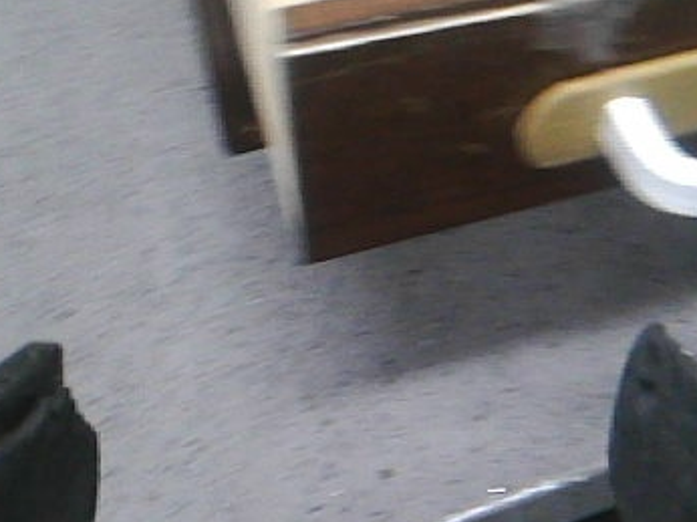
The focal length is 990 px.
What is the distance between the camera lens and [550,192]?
0.253 m

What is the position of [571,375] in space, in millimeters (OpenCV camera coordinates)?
(79, 41, 354)

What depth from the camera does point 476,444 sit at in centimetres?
34.2

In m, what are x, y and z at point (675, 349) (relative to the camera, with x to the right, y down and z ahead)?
(0.034, 0.009, 0.104)

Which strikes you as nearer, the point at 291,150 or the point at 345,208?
the point at 291,150

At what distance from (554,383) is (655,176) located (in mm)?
150

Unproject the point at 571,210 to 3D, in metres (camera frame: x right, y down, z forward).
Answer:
(0.090, -0.020, 0.397)

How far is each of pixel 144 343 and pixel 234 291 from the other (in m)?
0.039

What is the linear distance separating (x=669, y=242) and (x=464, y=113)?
0.637ft

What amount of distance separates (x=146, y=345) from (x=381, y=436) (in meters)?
0.096

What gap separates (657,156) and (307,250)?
0.292 ft

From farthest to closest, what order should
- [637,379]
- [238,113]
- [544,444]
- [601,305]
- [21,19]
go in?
[21,19] > [238,113] > [601,305] > [544,444] > [637,379]

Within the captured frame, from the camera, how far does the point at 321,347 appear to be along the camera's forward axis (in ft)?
1.208

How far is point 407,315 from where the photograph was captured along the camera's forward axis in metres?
0.374

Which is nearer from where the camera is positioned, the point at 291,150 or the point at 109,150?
the point at 291,150

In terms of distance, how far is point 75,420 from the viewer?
0.346ft

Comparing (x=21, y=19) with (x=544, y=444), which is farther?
(x=21, y=19)

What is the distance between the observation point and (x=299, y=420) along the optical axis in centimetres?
35.2

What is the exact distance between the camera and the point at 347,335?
370mm

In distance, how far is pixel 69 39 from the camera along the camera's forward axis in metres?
0.482

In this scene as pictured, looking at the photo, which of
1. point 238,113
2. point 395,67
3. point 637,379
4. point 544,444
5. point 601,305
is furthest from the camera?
point 238,113

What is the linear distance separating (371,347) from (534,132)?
15.6cm

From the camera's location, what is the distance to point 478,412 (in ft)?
1.144
